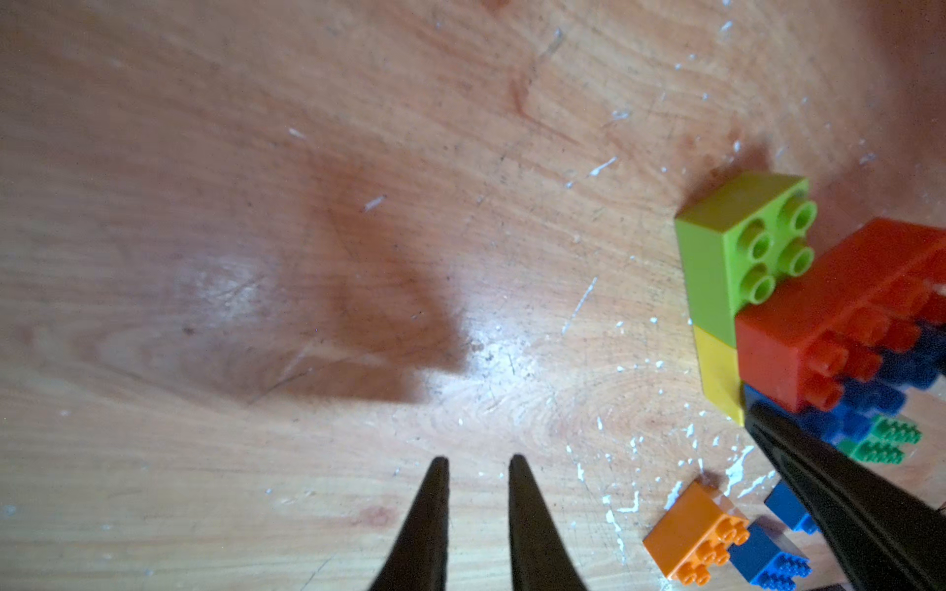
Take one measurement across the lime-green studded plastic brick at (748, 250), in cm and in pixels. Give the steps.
Real span ≈ 4.1 cm
Edge pixels: (698, 203), (780, 280)
Apparent span = √((780 − 698)² + (280 − 203)²) = 112 px
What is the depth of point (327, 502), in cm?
11.5
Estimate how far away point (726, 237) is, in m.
0.103
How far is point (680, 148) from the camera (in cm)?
10.6
